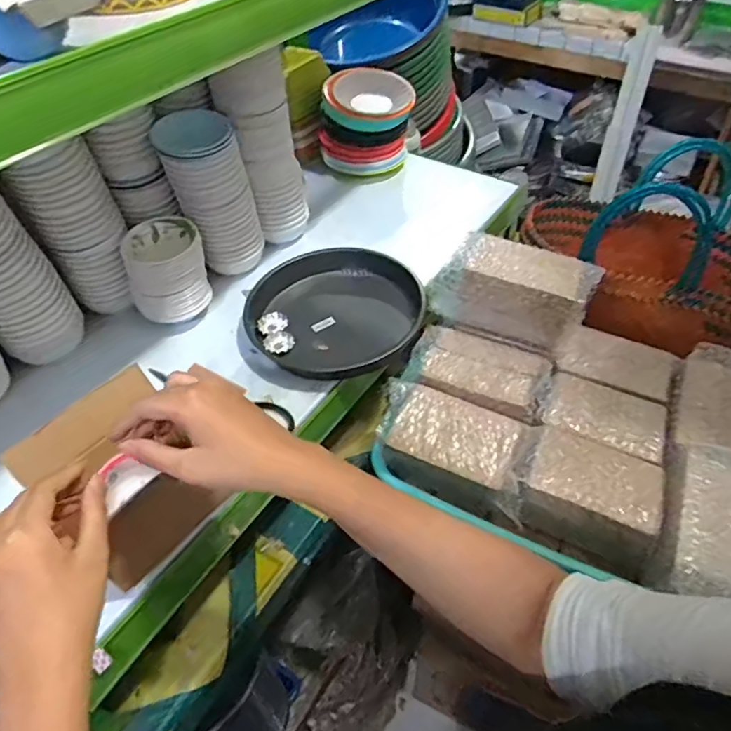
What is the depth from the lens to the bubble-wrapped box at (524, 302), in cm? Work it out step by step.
Opposite edges: (439, 271), (584, 317)
Physical span parallel to the image plane ≈ 18.9 cm
Apparent span = sqrt((584 - 439)^2 + (317 - 271)^2) = 152 px
Focal length ≈ 560 px
Distance = focal length * physical span / apparent span = 560 * 18.9 / 152 = 69.6 cm
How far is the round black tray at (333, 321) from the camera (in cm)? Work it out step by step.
Opposite edges: (242, 314), (425, 313)
Physical span parallel to the image plane ≈ 22.8 cm
Apparent span = sqrt((425 - 242)^2 + (314 - 313)^2) = 183 px
Distance = focal length * physical span / apparent span = 560 * 22.8 / 183 = 69.8 cm
